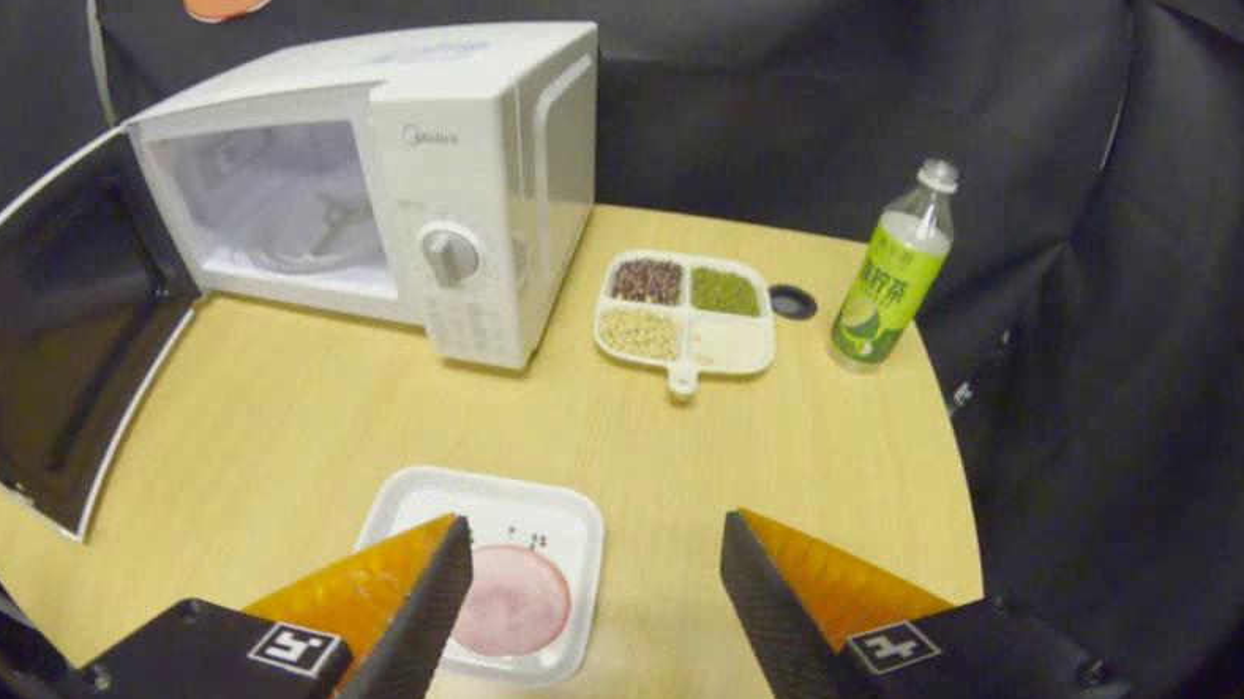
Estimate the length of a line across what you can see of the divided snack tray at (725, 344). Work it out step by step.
Physical span ≈ 16.7 cm
Edge pixels: (595, 312), (773, 338)
Span in pixels = √((773 - 595)² + (338 - 312)²) = 180 px
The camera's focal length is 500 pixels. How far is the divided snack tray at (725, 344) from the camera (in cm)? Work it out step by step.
Depth = focal length × physical span / span in pixels = 500 × 16.7 / 180 = 46.4 cm
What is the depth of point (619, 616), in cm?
25.9
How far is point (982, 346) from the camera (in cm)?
74.5
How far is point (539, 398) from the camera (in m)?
0.395
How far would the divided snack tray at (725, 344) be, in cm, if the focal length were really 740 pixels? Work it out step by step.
Depth = focal length × physical span / span in pixels = 740 × 16.7 / 180 = 68.7 cm
